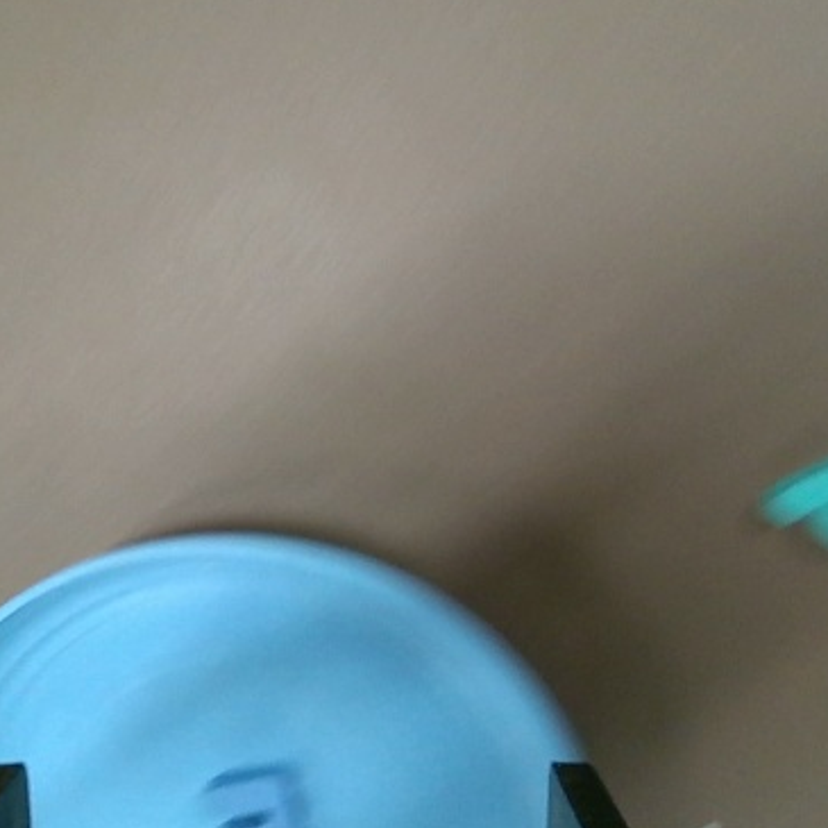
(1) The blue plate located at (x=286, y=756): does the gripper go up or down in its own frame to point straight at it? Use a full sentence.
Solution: In the end effector's frame, the vertical direction toward the blue plate located at (x=286, y=756) is down.
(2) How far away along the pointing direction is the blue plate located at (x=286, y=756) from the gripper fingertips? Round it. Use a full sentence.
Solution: Measured along the approach axis, the fingertips are short of the blue plate located at (x=286, y=756) by 8 centimeters.
